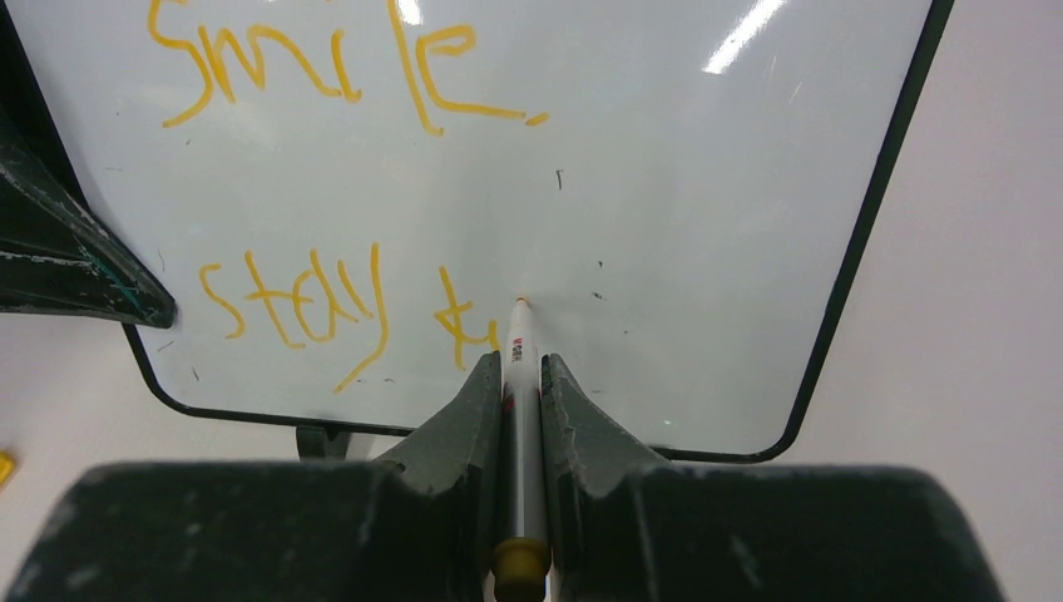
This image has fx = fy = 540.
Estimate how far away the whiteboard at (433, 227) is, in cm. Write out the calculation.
True size ≈ 30.4 cm
Opposite edges: (112, 227), (853, 227)
Apparent size = 853 − 112 = 741 px
Distance = focal length × true size ÷ apparent size = 540 × 30.4 ÷ 741 = 22.2 cm
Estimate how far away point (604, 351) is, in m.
0.240
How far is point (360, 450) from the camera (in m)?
0.279
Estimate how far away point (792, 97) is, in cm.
18.3
